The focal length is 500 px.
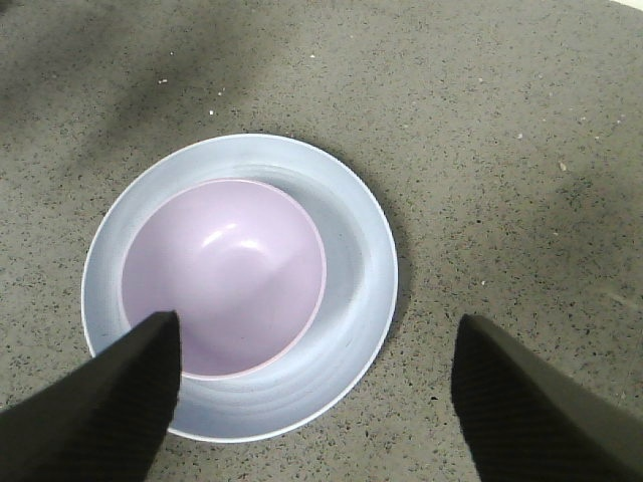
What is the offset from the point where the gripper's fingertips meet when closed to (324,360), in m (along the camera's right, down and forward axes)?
(0.001, 0.064, 0.224)

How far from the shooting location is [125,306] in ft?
1.026

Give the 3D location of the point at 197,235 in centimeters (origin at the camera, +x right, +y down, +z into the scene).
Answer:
(-9.2, 0.7, 37.0)

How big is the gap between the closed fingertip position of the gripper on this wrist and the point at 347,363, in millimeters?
225

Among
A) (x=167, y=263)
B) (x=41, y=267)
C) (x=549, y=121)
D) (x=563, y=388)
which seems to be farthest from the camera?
(x=549, y=121)

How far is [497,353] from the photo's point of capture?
0.097m

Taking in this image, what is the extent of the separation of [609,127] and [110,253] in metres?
0.416

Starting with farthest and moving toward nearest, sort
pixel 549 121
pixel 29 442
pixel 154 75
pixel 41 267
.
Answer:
pixel 154 75, pixel 549 121, pixel 41 267, pixel 29 442

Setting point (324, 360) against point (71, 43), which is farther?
point (71, 43)

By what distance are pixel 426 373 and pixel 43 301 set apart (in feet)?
0.952

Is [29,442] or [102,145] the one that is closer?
[29,442]

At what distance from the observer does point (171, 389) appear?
0.358 feet

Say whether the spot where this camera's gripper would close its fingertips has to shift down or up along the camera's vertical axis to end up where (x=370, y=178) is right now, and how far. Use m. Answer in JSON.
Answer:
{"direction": "up", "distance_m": 0.069}

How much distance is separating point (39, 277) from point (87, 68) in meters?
0.210

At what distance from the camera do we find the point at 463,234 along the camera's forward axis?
0.386 metres

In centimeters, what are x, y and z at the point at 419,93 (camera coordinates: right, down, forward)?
(8.7, -11.8, 44.3)

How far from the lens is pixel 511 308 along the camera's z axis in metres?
0.361

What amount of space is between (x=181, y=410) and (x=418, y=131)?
285mm

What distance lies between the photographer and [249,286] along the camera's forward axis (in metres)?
0.365

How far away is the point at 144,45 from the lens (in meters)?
0.487

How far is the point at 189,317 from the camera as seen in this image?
0.355 meters

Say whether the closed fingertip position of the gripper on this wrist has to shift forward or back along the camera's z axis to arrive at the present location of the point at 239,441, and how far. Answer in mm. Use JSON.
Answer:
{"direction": "forward", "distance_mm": 190}

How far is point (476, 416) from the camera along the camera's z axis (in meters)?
0.106

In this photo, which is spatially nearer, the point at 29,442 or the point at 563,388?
the point at 29,442

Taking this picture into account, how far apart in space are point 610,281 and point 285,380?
245mm

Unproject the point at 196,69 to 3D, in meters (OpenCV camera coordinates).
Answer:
(-0.118, -0.147, 0.469)
